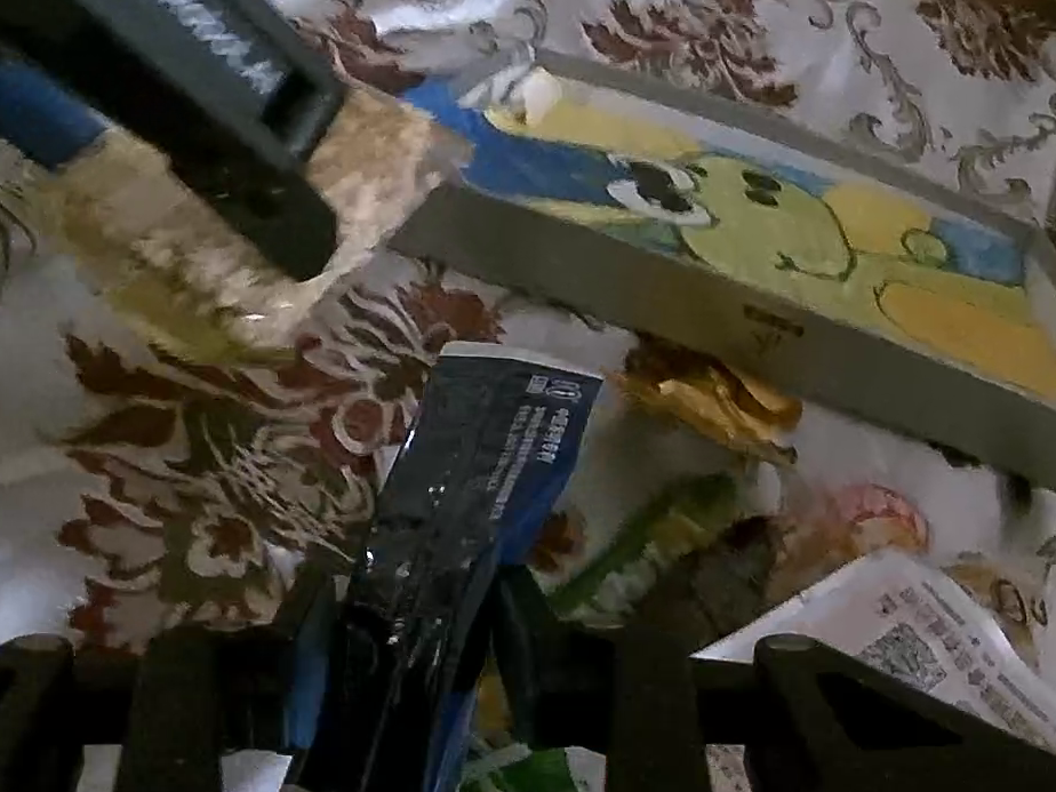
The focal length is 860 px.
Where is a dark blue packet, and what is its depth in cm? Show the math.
Position in the image: (484, 470)
Edges: (357, 556), (488, 603)
Apparent span = √((488 - 357)² + (603 - 556)²) = 139 px
Real span ≈ 2.0 cm
Distance = focal length · real span / apparent span = 860 · 2.0 / 139 = 12.4 cm
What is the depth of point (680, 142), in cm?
49.0
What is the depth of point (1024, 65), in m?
0.59
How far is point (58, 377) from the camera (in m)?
0.23
